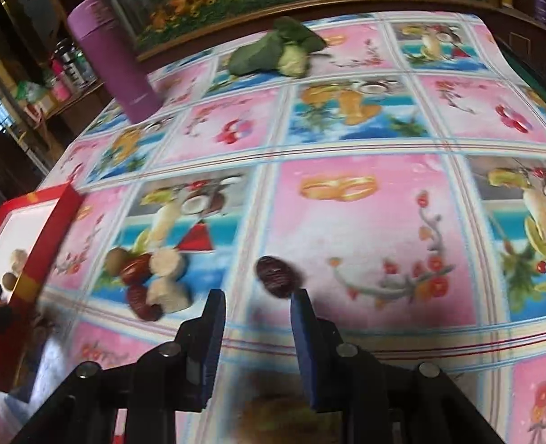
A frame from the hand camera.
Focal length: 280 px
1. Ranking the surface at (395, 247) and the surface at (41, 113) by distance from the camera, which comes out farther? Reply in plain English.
Of the surface at (395, 247) and the surface at (41, 113), the one farther from the camera is the surface at (41, 113).
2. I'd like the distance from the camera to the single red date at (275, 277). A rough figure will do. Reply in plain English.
Measured from the camera, the single red date at (275, 277) is 14 cm away.
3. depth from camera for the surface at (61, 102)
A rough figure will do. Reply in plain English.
Relative to the camera, the surface at (61, 102) sits at a depth of 129 cm.
